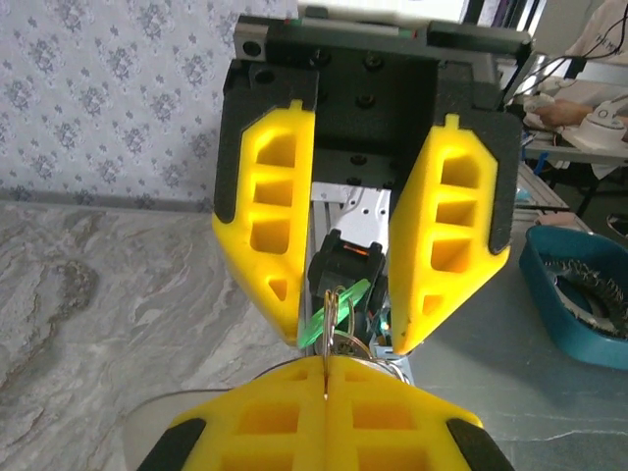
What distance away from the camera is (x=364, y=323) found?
1.581 feet

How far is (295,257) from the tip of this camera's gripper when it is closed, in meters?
0.03

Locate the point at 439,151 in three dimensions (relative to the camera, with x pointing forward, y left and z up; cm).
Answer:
(10.6, -3.3, 2.3)

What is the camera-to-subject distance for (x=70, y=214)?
646mm

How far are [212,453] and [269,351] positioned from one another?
43.3cm

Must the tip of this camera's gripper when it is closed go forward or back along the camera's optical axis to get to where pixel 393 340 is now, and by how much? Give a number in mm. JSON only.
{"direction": "forward", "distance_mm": 21}

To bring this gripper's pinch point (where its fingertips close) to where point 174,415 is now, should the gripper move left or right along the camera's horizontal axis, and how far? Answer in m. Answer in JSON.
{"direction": "left", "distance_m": 0.152}

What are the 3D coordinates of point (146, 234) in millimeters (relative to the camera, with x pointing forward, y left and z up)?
(625, 280, 3)

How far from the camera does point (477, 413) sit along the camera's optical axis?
43.5cm

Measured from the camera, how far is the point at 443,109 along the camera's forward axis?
10.8 centimetres

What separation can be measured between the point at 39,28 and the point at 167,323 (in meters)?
0.48

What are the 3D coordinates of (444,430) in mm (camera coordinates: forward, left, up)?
(60, -20, -31)

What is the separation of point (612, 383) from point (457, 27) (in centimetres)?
55.1

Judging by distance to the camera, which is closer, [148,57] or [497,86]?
[497,86]

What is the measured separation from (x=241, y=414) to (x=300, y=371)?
0.058 ft

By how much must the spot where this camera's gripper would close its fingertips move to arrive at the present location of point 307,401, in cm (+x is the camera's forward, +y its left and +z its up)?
(-2.3, 0.3, 0.5)

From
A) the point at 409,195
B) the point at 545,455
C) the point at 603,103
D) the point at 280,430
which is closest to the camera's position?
the point at 280,430

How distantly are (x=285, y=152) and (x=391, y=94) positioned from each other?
0.04 m

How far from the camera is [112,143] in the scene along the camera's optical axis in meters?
0.68

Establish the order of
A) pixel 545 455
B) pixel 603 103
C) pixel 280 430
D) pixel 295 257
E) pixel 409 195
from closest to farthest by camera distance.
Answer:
pixel 280 430 < pixel 295 257 < pixel 409 195 < pixel 545 455 < pixel 603 103

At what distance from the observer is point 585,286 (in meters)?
0.61

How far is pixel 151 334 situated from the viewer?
0.47 m

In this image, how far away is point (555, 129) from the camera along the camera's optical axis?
3.848 ft

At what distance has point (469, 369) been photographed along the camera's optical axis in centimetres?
48.1

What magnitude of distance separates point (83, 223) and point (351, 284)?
1.595 ft

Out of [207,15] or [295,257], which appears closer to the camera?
[295,257]

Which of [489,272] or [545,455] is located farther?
[545,455]
